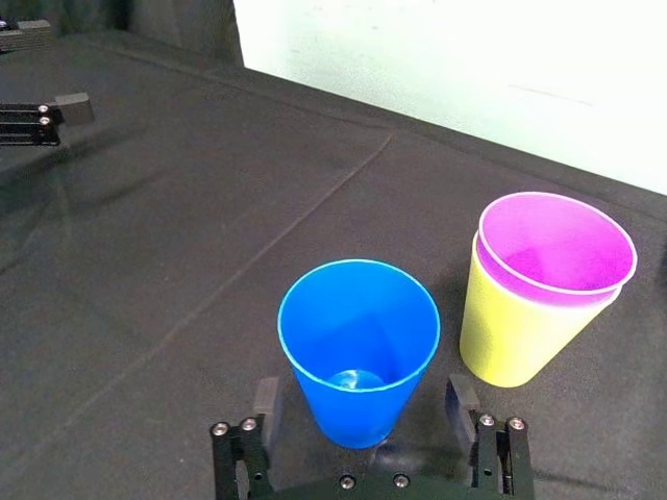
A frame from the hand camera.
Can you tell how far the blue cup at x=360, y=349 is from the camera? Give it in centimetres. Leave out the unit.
22.3
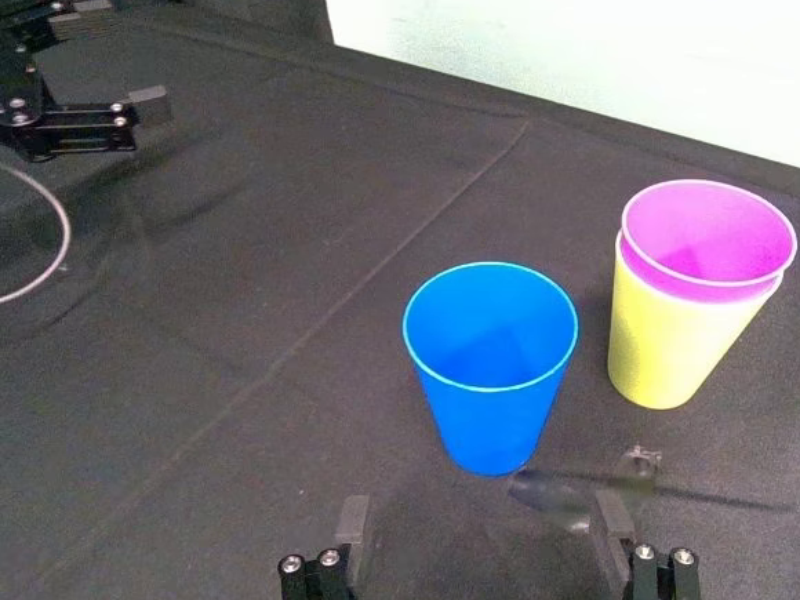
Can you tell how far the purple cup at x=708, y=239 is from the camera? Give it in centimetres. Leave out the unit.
24.1
